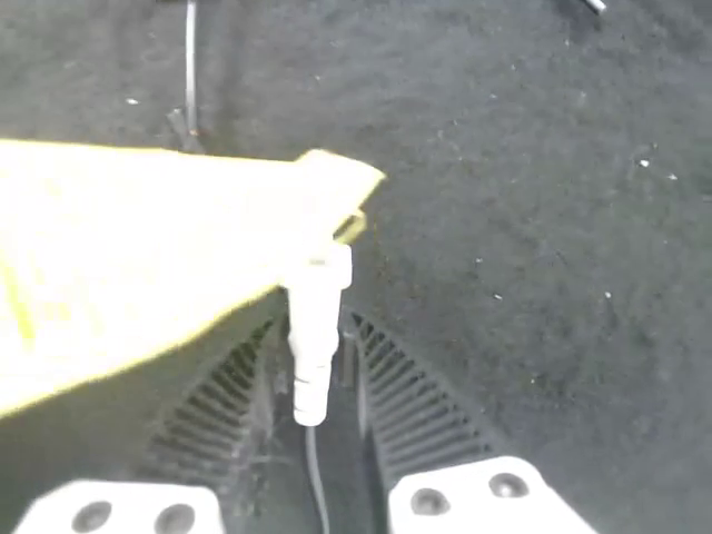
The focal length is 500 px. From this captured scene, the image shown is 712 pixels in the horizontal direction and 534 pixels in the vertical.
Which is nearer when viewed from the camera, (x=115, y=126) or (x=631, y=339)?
(x=115, y=126)

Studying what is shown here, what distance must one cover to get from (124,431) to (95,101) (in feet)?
0.31

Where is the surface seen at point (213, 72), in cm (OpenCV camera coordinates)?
(-3.9, -5.4, 14.6)

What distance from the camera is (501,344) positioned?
15.8cm

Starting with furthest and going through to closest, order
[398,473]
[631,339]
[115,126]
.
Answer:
[631,339]
[115,126]
[398,473]

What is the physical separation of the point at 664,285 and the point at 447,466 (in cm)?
12.5

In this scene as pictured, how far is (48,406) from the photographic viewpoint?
143 millimetres

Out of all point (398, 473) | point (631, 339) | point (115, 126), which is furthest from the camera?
point (631, 339)

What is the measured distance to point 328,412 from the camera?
15.3 centimetres

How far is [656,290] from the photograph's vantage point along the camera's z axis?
165 mm

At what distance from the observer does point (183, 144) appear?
0.477 ft

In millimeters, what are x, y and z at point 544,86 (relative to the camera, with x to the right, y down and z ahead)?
(61, -55, 159)

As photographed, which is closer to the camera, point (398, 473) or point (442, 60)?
point (398, 473)

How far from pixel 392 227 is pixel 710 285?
109mm

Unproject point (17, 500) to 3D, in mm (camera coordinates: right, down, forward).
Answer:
(-94, 68, 142)

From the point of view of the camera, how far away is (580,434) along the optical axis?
0.532 ft

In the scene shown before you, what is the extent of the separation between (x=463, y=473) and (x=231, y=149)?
4.29 inches

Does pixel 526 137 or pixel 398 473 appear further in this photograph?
pixel 526 137

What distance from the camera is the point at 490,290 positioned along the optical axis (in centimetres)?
15.8

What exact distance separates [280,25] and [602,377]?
0.484ft

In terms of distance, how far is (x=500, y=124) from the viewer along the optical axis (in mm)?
157

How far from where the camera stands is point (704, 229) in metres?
0.17

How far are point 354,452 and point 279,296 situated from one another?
53 millimetres
